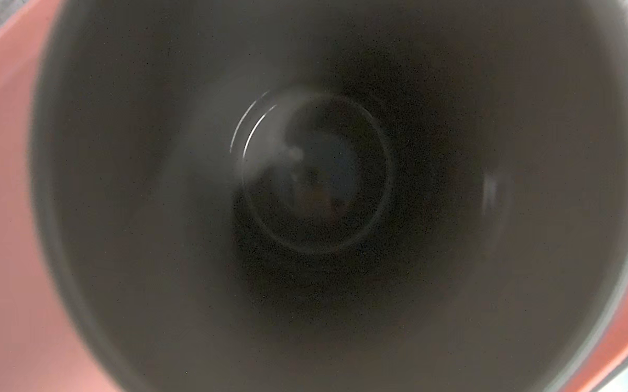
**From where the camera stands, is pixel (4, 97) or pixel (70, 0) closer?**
pixel (70, 0)

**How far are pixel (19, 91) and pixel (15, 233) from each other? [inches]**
2.4 inches

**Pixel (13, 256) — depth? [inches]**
6.2 inches

